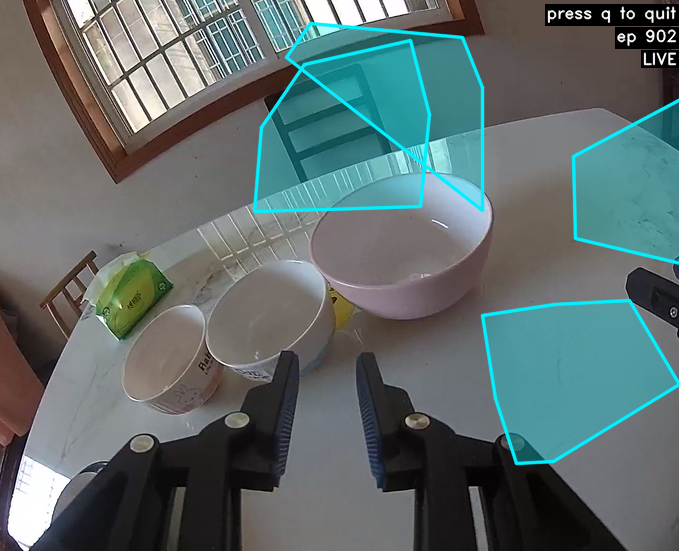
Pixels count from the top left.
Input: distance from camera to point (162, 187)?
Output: It's roughly 1.030 m from the lens.
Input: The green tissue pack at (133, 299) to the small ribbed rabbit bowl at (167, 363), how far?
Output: Looks like 0.180 m.
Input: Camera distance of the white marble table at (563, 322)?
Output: About 0.204 m from the camera.
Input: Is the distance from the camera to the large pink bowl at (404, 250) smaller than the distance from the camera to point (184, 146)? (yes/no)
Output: Yes.
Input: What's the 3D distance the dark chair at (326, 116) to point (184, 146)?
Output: ~0.510 m
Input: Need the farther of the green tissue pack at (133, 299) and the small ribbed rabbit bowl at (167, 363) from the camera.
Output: The farther one is the green tissue pack.
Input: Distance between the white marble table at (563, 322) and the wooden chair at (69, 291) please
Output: They're about 1.706 m apart.
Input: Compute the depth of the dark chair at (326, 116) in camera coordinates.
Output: It's about 0.941 m away.
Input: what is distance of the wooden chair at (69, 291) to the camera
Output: The wooden chair at (69, 291) sits about 1.092 m away.
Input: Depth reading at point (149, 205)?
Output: Somewhere near 1.064 m.
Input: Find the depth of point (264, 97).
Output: About 0.893 m from the camera.
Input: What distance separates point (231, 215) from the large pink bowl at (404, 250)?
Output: My estimate is 0.391 m.
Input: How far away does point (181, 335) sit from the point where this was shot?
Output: Somewhere near 0.295 m.
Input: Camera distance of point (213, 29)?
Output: 0.859 m.
